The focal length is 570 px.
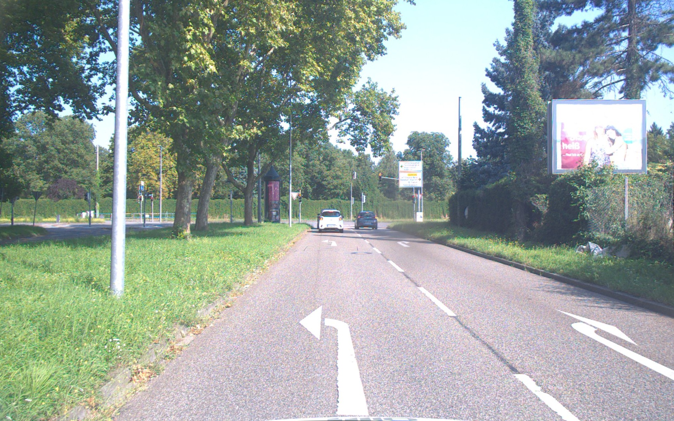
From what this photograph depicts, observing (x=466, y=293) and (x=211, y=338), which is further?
(x=466, y=293)

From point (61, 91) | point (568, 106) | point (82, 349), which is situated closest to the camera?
point (82, 349)

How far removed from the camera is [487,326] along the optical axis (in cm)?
745

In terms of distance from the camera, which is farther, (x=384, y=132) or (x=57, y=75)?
(x=384, y=132)

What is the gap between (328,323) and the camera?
741cm

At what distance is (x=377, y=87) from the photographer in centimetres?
4445

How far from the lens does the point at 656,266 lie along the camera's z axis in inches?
497

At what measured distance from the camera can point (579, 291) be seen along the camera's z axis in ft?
35.8

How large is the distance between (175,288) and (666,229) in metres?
11.4

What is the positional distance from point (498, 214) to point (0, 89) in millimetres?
33064

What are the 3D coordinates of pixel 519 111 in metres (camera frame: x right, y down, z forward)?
(7.48, -3.88, 24.00)

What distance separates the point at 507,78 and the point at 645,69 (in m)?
5.78

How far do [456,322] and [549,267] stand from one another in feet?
24.4

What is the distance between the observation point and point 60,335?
5085 mm

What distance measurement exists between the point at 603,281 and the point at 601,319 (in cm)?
370

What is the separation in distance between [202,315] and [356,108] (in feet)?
127

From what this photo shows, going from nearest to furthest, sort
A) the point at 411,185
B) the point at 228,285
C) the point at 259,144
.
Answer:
the point at 228,285, the point at 259,144, the point at 411,185

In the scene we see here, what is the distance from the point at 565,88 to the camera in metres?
26.8

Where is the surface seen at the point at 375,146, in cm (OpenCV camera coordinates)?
(262, -453, 4470)

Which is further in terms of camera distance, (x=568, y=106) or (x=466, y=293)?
(x=568, y=106)

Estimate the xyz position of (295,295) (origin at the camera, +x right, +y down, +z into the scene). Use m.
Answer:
(-0.81, 1.47, 9.89)

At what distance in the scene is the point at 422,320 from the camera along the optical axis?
7.69 meters

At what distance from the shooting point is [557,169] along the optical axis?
22.3 meters
